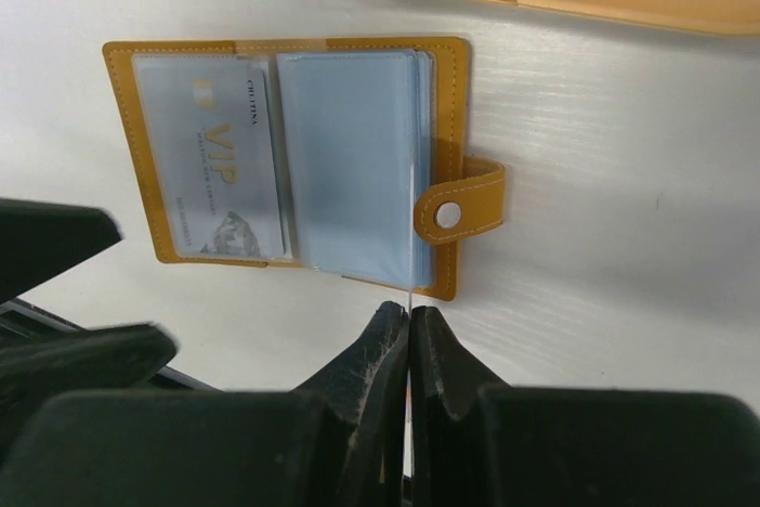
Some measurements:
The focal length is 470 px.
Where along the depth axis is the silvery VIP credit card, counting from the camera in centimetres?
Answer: 19.5
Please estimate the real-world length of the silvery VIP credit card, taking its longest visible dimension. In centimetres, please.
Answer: 9.0
